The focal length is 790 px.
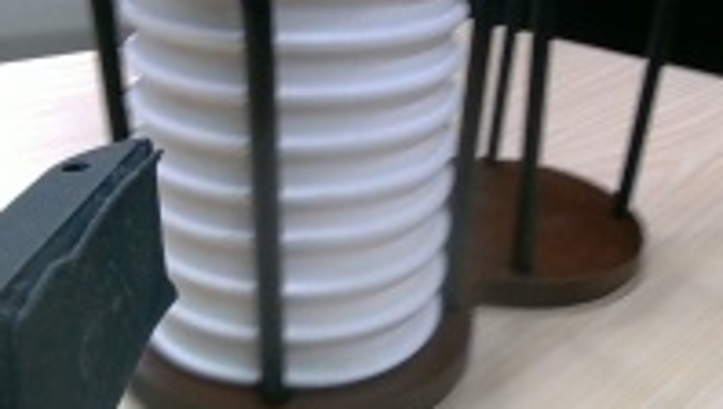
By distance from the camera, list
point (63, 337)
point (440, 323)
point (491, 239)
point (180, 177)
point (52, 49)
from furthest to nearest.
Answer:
point (52, 49)
point (491, 239)
point (440, 323)
point (180, 177)
point (63, 337)

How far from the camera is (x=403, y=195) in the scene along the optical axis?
0.193 m

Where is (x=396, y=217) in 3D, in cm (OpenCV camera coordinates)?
(0.9, 0.3, 19.4)

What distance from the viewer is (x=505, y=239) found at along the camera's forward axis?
11.17 inches

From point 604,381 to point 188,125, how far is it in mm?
139

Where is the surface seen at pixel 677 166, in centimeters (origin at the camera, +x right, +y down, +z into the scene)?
(15.7, -1.9, 38.8)

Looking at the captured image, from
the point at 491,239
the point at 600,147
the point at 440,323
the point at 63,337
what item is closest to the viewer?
the point at 63,337

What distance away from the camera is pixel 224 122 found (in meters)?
0.176

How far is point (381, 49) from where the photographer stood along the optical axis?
6.80 inches

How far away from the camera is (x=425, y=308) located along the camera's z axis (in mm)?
220

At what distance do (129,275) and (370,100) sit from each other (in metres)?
0.094

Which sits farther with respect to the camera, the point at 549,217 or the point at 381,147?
the point at 549,217

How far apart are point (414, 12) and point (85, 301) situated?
0.380 feet

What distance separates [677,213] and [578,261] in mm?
90

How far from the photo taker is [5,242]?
0.245 feet

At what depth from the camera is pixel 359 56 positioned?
0.560ft

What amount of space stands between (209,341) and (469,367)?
77 mm

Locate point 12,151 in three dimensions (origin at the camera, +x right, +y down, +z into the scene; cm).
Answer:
(-16.1, -2.5, 36.9)

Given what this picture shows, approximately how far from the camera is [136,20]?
0.179 m

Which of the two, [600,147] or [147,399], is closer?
[147,399]

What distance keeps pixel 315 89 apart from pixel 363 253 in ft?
0.145

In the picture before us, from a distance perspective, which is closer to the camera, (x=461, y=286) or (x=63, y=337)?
(x=63, y=337)

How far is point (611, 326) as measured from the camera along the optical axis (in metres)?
0.257
